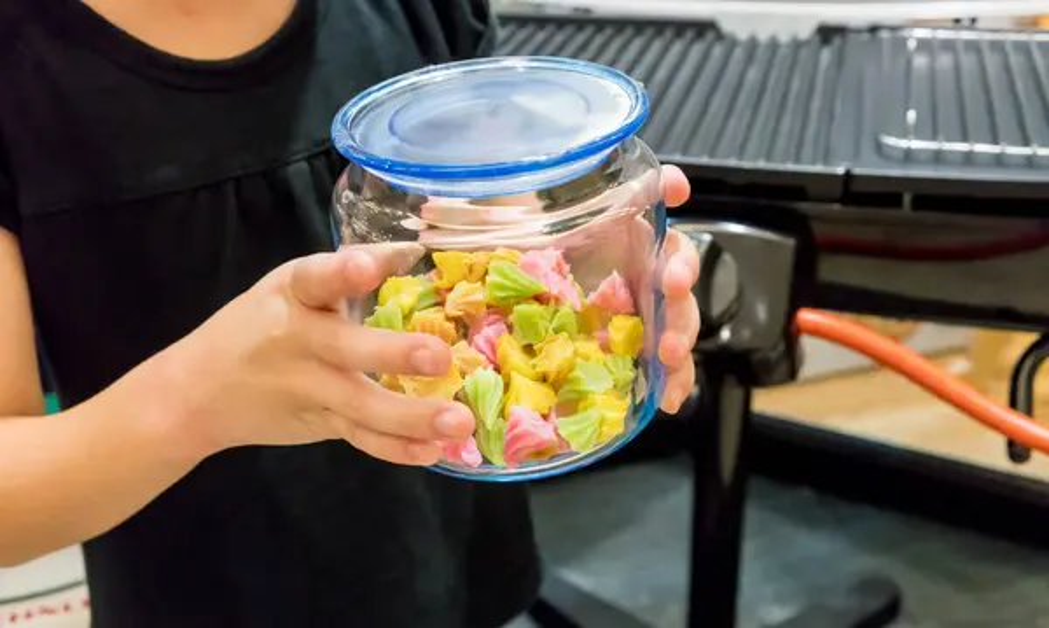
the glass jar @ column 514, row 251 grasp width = 10.4 cm
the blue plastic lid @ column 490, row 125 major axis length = 10.5 cm
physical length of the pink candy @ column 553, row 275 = 2.4 cm
